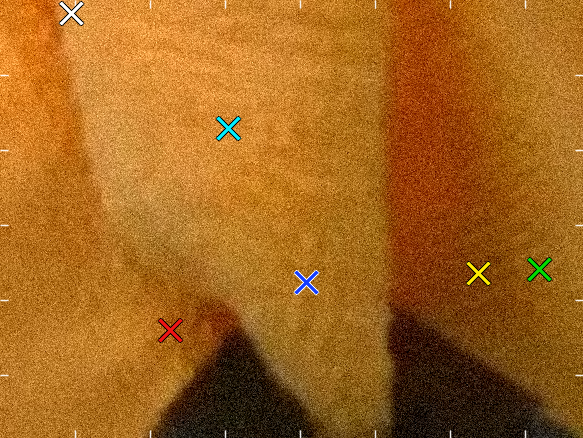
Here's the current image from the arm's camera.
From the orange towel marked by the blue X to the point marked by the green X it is 3.0 centimetres.
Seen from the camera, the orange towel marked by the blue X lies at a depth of 8.2 centimetres.
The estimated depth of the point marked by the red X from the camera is 9.4 centimetres.
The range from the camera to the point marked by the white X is 8.7 centimetres.
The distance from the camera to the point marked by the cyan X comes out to 8.2 centimetres.
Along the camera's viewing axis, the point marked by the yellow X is 10.0 centimetres out.
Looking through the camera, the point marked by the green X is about 10.1 centimetres away.
